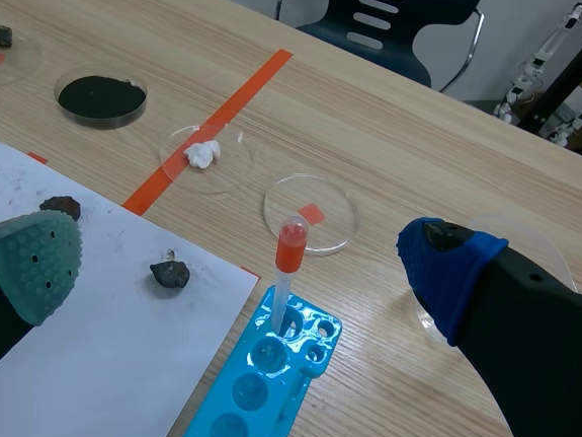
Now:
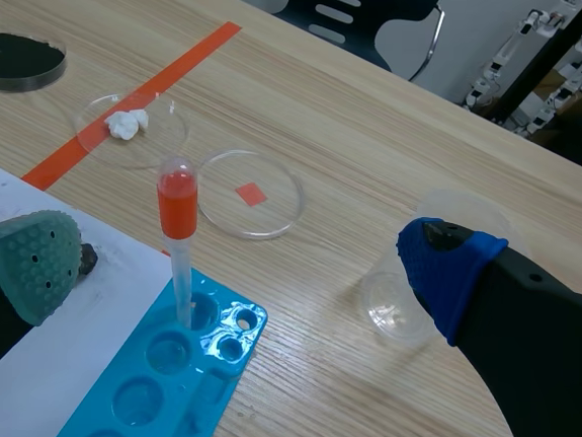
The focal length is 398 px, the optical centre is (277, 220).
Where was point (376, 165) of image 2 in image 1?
[422, 182]
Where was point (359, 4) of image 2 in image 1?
[397, 11]
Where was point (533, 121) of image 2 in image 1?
[579, 116]
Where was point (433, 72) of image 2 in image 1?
[473, 70]
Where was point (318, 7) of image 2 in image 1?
[356, 15]
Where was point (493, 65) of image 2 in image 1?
[535, 61]
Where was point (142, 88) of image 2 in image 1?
[211, 119]
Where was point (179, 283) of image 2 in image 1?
[278, 301]
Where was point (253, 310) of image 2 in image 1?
[330, 321]
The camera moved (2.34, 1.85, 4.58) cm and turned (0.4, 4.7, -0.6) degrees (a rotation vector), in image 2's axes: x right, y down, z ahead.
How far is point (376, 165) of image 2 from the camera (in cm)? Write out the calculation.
Same point in image 1: (422, 182)
Lens distortion: small
Without the rotation = (422, 182) rotated by (-0.4, -4.7, 0.6) degrees = (386, 187)
Shift in y = 187 − 165 = 22 px
Pixels from centre = 187 − 220 = -33 px
Depth = (focal length × move down − pixels from centre × move ahead) / shift = (398 × 1.85 − (-33) × 4.58) / 22 = (736.3 − (-151.14)) / 22 = 887.44 / 22 = 40.3 cm
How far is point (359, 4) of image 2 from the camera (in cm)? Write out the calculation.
Same point in image 1: (397, 11)
Lens distortion: small
Without the rotation = (397, 11) rotated by (-0.4, -4.7, 0.6) degrees = (364, 20)
Shift in y = 20 − 4 = 16 px
Pixels from centre = 20 − 220 = -200 px
Depth = (focal length × move down − pixels from centre × move ahead) / shift = (398 × 1.85 − (-200) × 4.58) / 16 = (736.3 − (-916)) / 16 = 1652.3 / 16 = 103.3 cm
